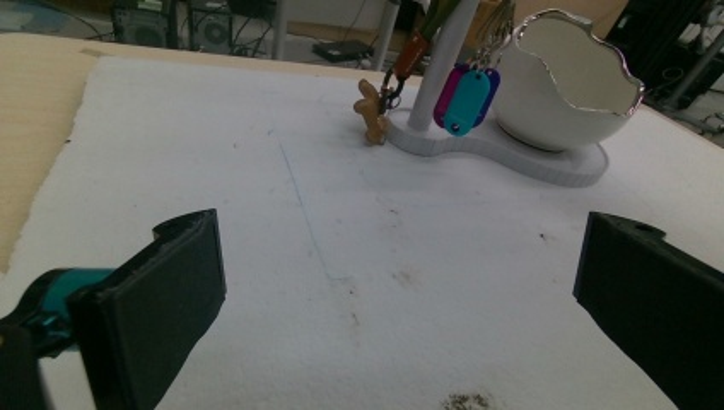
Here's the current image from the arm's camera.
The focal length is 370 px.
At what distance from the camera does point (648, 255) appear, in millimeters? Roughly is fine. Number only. 72
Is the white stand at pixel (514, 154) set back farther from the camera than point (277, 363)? yep
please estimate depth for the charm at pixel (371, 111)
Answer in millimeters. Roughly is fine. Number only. 306
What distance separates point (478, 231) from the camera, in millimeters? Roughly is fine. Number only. 261
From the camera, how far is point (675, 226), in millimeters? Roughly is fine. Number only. 340
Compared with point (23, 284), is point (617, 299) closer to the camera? yep
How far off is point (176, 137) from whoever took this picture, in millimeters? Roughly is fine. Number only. 259
